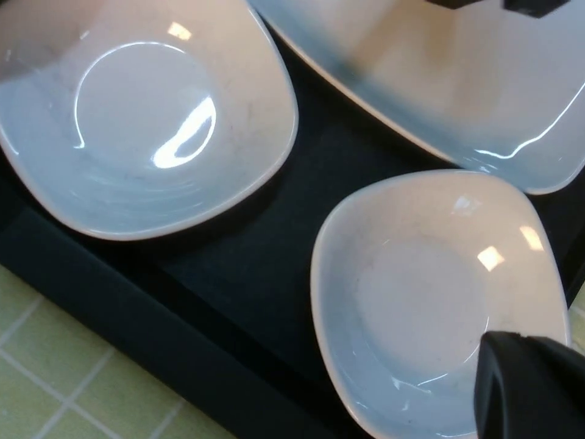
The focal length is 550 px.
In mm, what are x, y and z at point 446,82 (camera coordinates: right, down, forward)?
(83, -74, 295)

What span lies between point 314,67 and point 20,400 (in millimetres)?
204

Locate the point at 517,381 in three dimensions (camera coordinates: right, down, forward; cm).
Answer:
(3.9, 2.8, 9.4)

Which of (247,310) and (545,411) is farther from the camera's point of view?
(247,310)

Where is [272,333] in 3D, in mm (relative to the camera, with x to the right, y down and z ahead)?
(-9, 55, 264)

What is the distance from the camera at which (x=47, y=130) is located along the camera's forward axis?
0.817 ft

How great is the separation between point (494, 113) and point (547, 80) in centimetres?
4.1

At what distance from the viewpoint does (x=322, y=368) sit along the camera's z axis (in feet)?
0.86

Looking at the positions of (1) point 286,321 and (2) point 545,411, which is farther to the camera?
(1) point 286,321

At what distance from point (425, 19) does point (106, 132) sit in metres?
0.18

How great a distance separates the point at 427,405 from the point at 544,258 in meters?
0.09

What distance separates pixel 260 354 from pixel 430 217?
0.11 m

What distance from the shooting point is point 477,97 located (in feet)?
0.98

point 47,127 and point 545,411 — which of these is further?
point 47,127

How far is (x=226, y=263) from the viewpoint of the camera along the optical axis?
0.27 m

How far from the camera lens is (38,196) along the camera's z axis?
233 mm

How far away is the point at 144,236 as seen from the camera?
23.5cm

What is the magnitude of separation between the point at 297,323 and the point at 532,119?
0.562 feet

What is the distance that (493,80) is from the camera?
0.991ft

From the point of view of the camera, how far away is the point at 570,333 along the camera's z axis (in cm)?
26.7

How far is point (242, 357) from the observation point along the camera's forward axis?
0.24 m
